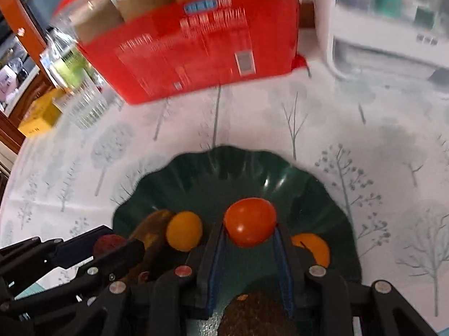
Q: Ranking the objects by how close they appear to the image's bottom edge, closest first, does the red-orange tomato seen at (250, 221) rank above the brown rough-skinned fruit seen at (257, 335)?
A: No
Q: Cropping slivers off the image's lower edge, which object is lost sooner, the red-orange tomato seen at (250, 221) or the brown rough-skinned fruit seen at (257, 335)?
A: The brown rough-skinned fruit
